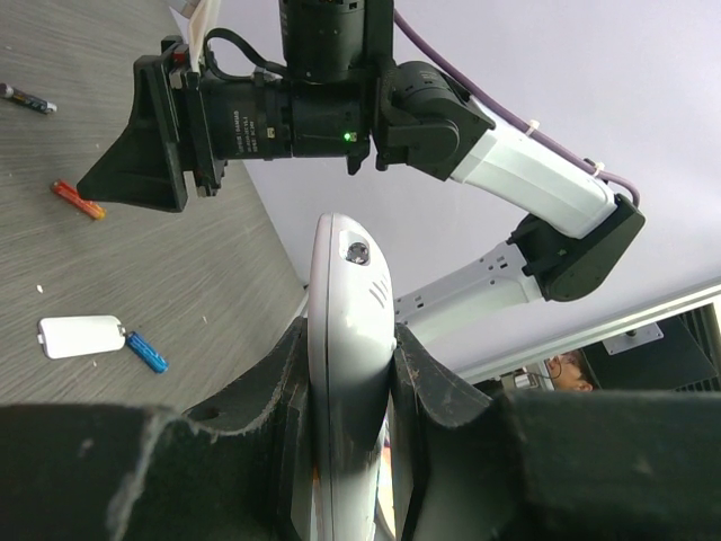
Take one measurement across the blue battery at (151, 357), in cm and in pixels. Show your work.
Physical size ≈ 4.4 cm
Endpoints: (128, 334), (165, 371)
Size in pixels = sqrt((165 - 128)^2 + (371 - 334)^2) = 52 px
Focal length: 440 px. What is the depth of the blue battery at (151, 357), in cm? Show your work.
Distance = focal length * physical size / size in pixels = 440 * 4.4 / 52 = 37.2 cm
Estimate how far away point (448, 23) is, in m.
0.727
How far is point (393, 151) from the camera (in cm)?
31.2
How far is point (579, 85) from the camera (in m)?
0.742
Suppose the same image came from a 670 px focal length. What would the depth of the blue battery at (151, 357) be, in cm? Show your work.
Distance = focal length * physical size / size in pixels = 670 * 4.4 / 52 = 56.7 cm
